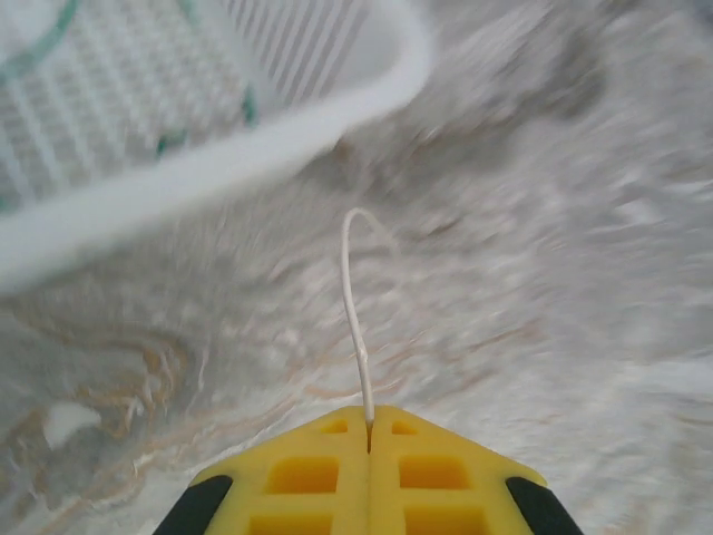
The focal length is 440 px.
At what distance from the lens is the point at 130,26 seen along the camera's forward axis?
0.255 metres

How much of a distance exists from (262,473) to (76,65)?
0.873ft

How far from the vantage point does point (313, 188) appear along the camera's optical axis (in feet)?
0.836

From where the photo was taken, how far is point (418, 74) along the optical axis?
163 millimetres

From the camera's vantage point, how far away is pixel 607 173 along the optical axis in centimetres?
31.4

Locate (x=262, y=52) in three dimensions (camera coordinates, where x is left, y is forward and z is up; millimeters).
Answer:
(57, 250, 124)

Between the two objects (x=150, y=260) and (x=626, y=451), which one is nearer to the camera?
(x=150, y=260)

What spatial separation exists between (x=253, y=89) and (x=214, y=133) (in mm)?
38

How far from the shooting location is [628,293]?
28.2cm

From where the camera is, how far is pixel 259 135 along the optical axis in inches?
5.41

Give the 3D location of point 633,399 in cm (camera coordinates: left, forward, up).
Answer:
(-16.1, 25.6, -7.8)

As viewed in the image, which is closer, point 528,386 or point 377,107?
point 377,107

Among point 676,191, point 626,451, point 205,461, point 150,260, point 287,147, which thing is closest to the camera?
point 287,147

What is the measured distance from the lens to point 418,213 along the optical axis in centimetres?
26.6

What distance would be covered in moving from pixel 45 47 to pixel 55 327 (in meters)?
0.157

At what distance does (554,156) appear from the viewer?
1.009 feet

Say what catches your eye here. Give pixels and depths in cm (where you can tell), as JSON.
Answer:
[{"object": "white basket", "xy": [224, 155], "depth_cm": 13.3}, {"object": "pale wire", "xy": [348, 290]}]

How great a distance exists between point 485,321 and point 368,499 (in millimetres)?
206
